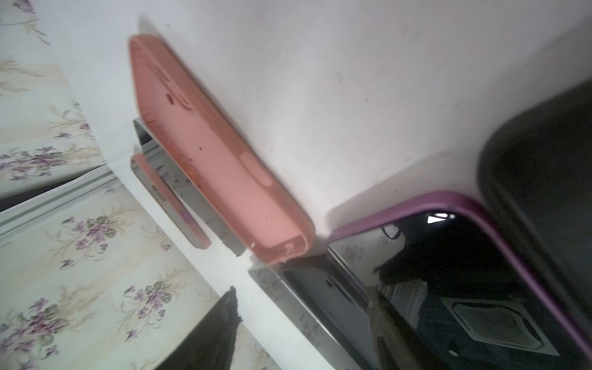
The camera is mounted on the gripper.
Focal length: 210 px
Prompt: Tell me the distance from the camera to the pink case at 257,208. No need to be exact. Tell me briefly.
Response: I'd say 15 centimetres.

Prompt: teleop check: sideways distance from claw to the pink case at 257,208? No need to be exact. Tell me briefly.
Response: I'd say 3 centimetres left.

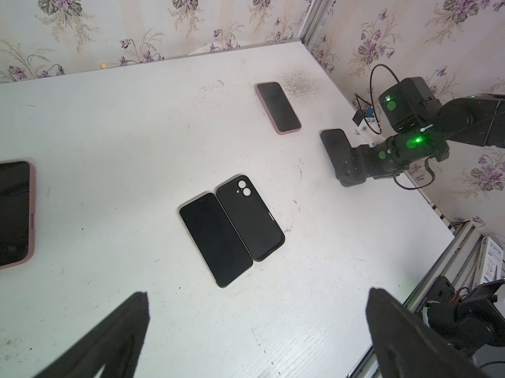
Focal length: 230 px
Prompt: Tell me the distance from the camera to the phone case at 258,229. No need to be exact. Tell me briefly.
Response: I'd say 43 centimetres.

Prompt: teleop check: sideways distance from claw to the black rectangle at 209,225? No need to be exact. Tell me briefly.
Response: I'd say 9 centimetres left.

